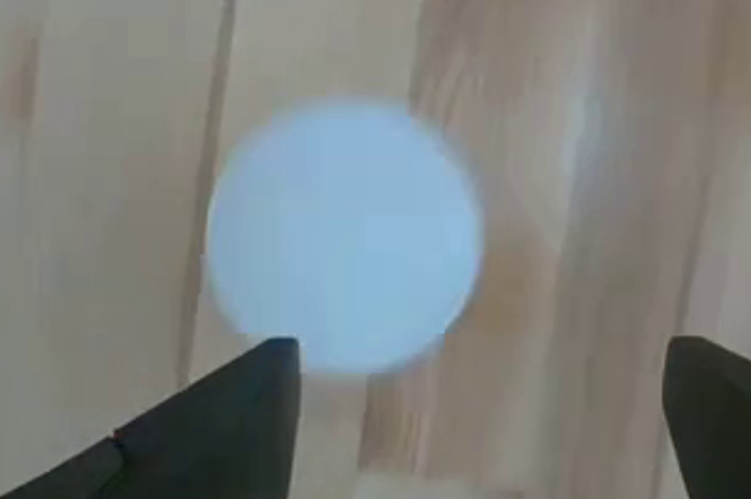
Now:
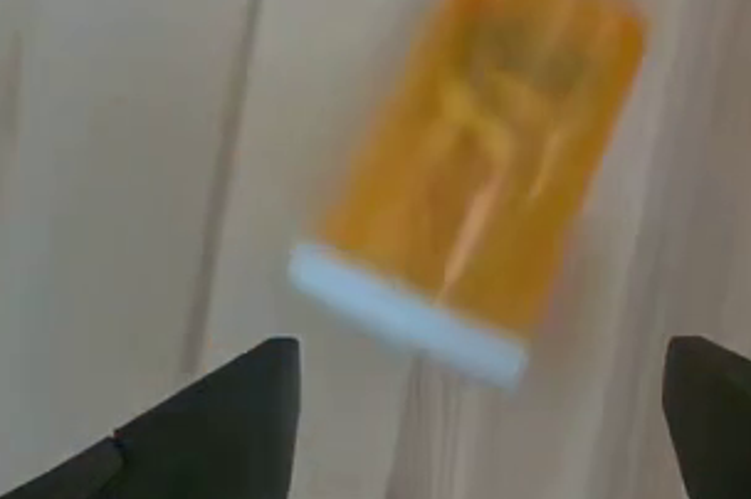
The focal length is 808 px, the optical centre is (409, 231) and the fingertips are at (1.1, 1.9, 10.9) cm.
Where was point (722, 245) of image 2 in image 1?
[648, 195]
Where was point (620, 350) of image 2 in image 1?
[562, 288]
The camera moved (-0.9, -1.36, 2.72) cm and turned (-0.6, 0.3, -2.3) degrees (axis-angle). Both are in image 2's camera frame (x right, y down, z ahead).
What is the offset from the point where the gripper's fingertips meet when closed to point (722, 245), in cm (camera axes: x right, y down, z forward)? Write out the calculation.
Same point in image 1: (648, 195)
Lens distortion: small
With the camera's turn undone = (648, 195) rotated by (0.6, -0.3, 2.3) degrees = (645, 196)
Disparity in x = 645 - 722 = -77 px
Pixels from centre = 645 - 409 = 236 px
Depth = (focal length * move right - pixels from centre * move ahead) / disparity = (808 * (-0.9) - 236 * 2.72) / (-77) = (-727.2 - 641.92) / (-77) = -1369.12 / (-77) = 17.8 cm
Right of the camera = (x - centre x) * depth / focal length = (722 - 409) * 17.8 / 808 = 6.9 cm
Down from the camera = (y - centre y) * depth / focal length = (245 - 231) * 17.8 / 808 = 0.3 cm
Offset = (right, down, depth) - fingertips = (6.9, 0.3, 17.8) - (1.1, 1.9, 10.9) = (5.8, -1.6, 6.9) cm
Would closing now pinch that exact spot? no
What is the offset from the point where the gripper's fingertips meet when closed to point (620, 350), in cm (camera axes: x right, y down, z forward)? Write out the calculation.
Same point in image 1: (562, 288)
Lens distortion: small
With the camera's turn undone = (562, 288) rotated by (0.6, -0.3, 2.3) degrees = (555, 285)
Disparity in x = 555 - 620 = -65 px
Pixels from centre = 555 - 409 = 146 px
Depth = (focal length * move right - pixels from centre * move ahead) / disparity = (808 * (-0.9) - 146 * 2.72) / (-65) = (-727.2 - 397.12) / (-65) = -1124.32 / (-65) = 17.3 cm
Right of the camera = (x - centre x) * depth / focal length = (620 - 409) * 17.3 / 808 = 4.5 cm
Down from the camera = (y - centre y) * depth / focal length = (350 - 231) * 17.3 / 808 = 2.5 cm
Offset = (right, down, depth) - fingertips = (4.5, 2.5, 17.3) - (1.1, 1.9, 10.9) = (3.4, 0.6, 6.4) cm
Would closing now pinch that exact spot? no
